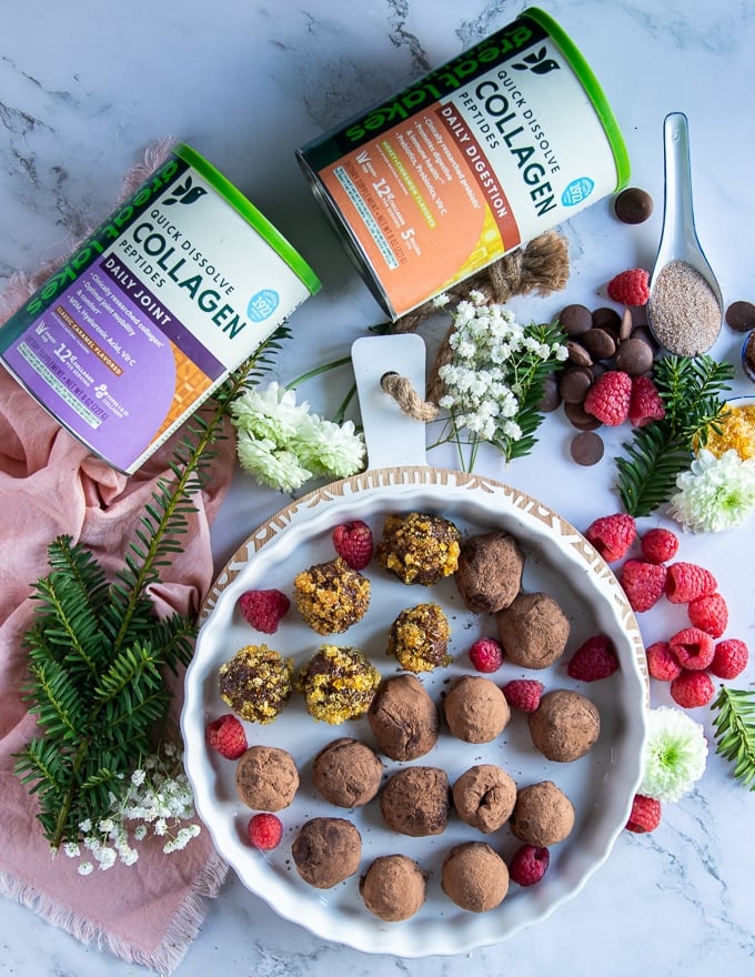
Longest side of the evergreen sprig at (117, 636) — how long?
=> 29.9 cm
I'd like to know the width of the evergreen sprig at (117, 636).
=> 8.8 cm
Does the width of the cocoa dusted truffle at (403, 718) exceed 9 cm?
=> No
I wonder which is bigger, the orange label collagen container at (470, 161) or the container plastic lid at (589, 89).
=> The orange label collagen container
